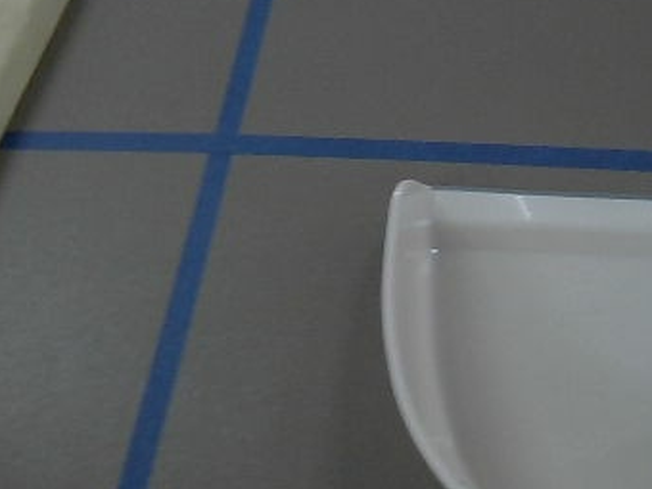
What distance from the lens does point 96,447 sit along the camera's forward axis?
320 millimetres

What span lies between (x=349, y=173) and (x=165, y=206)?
76 millimetres

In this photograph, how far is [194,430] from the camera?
0.32 meters

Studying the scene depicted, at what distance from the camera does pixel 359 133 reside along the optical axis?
1.232 feet

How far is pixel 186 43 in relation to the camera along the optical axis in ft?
1.38

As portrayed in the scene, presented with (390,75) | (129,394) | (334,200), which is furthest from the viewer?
(390,75)

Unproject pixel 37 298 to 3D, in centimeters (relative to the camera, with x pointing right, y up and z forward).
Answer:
(-11.0, -2.1, 35.8)

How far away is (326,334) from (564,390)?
88 mm

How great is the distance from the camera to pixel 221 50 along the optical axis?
0.41 meters

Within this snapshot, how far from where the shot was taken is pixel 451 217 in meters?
0.34

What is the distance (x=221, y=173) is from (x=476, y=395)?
0.476 feet

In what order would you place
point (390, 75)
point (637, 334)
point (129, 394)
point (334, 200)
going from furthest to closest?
point (390, 75) > point (334, 200) > point (129, 394) > point (637, 334)

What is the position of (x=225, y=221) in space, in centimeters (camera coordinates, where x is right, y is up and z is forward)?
(-4.0, 0.9, 36.4)

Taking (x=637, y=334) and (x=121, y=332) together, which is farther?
(x=121, y=332)

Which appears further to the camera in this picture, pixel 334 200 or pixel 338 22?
pixel 338 22

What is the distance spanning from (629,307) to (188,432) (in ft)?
0.53

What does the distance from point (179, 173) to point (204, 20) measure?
8.7 cm

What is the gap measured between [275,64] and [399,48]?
0.06 m

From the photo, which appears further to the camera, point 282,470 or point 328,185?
point 328,185

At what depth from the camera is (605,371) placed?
0.972 ft

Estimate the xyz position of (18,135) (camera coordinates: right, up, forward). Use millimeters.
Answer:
(-131, 46, 405)

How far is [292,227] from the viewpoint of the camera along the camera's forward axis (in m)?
0.36

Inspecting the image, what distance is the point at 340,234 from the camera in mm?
350
